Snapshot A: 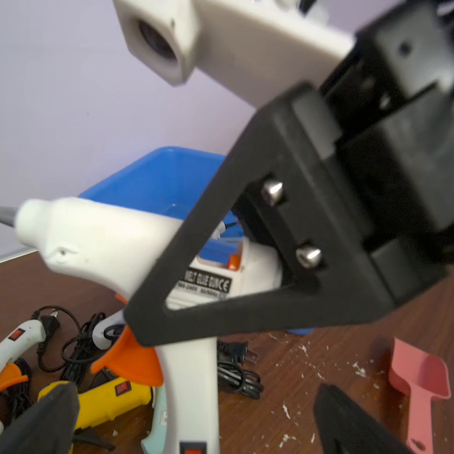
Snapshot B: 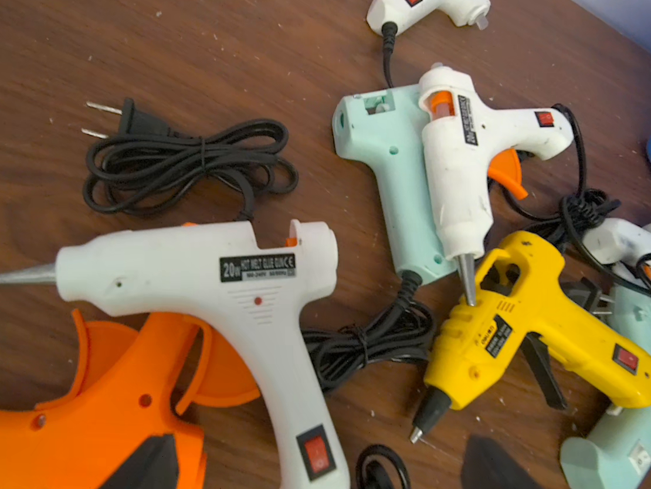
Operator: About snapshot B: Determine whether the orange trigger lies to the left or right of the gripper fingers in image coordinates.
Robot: right
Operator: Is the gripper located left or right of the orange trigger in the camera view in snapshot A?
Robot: right
